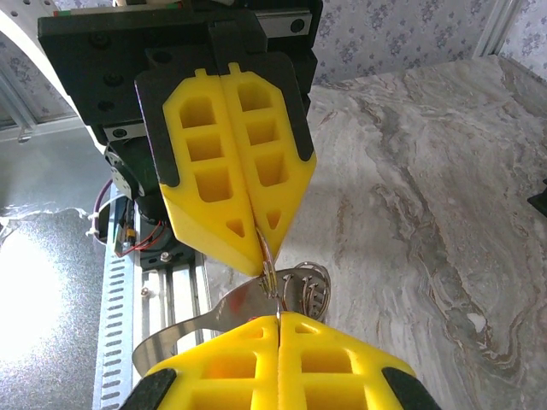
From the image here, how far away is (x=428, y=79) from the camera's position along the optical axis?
2.287 ft

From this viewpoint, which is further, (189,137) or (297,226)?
(297,226)

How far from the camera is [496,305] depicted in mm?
384

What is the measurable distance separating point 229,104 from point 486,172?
540 millimetres

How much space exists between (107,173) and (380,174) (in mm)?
447

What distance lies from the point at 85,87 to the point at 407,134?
0.561 meters

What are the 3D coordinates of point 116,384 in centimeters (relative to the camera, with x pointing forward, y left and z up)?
(34.9, 16.7, -18.9)

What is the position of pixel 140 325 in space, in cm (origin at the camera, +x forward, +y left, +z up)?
(38.8, 15.7, -14.1)

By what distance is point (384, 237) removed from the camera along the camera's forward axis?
1.479ft

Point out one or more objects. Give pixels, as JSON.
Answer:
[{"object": "keyring", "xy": [267, 278]}]

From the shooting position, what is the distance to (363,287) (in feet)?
1.331

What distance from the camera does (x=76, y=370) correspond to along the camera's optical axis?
0.360 m

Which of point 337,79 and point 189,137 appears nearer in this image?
point 189,137

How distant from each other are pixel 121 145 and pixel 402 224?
37.2 cm

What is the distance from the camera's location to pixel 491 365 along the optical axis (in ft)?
1.129

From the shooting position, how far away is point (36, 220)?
0.493 meters

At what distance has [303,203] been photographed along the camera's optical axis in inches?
19.47
